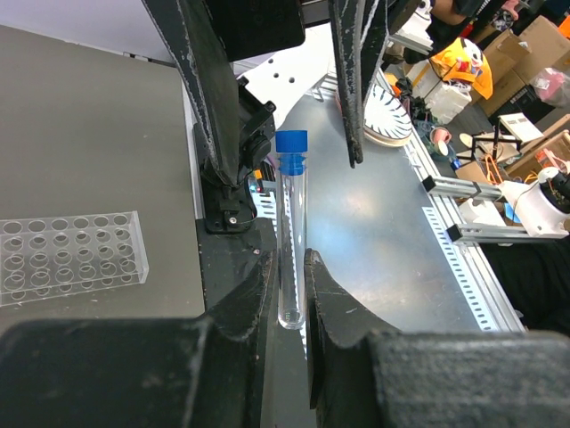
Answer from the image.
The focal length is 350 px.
A string stretched from the spot at (32, 187) to the spot at (123, 63) would measure 11.0 inches.
A string stretched from the spot at (78, 173) to the spot at (537, 89) would measure 174.5 inches.
A string stretched from the spot at (301, 359) to the spot at (175, 89) would measure 18.6 inches.
Comparing the spot at (537, 89) with the spot at (301, 359), the object at greater depth is the spot at (537, 89).
Of the spot at (410, 67) and the spot at (32, 187), the one sitting further away is the spot at (410, 67).
Between the spot at (78, 173) and the spot at (123, 63), the one more in the foreground is the spot at (78, 173).
Looking through the camera, the spot at (175, 89) is about 23.2 inches away.
